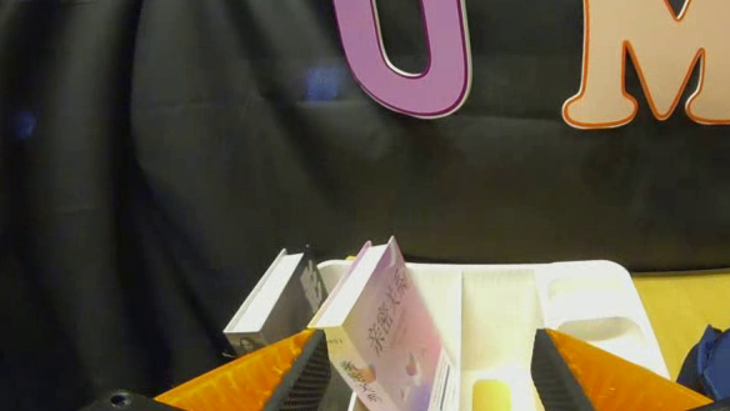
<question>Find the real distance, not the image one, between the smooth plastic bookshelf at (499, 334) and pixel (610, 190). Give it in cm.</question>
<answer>~30.0 centimetres</answer>
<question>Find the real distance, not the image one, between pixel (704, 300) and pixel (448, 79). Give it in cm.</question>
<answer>~58.2 centimetres</answer>
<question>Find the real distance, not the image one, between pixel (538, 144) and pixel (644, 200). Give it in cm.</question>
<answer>~20.3 centimetres</answer>
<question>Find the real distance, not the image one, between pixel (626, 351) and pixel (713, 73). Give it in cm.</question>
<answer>~43.1 centimetres</answer>
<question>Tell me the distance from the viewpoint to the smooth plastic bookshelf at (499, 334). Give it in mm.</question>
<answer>It's about 413 millimetres away.</answer>
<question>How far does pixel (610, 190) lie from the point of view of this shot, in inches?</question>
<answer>Somewhere near 20.0 inches.</answer>
